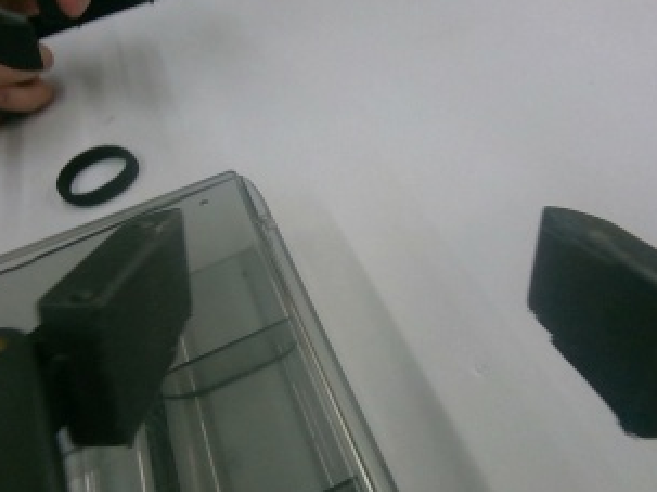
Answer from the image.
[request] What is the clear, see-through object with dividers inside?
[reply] A transparent plastic compartment box
[request] Checking: how far is the box at (226, 339) from my camera right now? Report lengths in centimeters. Answer in JSON.
[reply] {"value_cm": 19.6}
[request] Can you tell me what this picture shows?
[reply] A gripper's dark jaws are held open above a white surface with a clear divided plastic box and a black ring on it.
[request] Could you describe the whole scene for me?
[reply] A white surface fills most of the view, with a transparent compartment box at the lower left and a black ring lying just beyond it. Dark gripper jaws reach in from the left and right sides. Part of someone's hand, near some dark objects, is visible in the top left corner.
[request] hey which is further back, the point at (488, 224) or the point at (144, 76)
Answer in JSON.
[reply] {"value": "point at (144, 76)"}
[request] Figure out the depth difference between the point at (306, 14) and the closer point at (343, 289)
Report lengths in centimeters. Answer in JSON.
[reply] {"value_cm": 13.8}
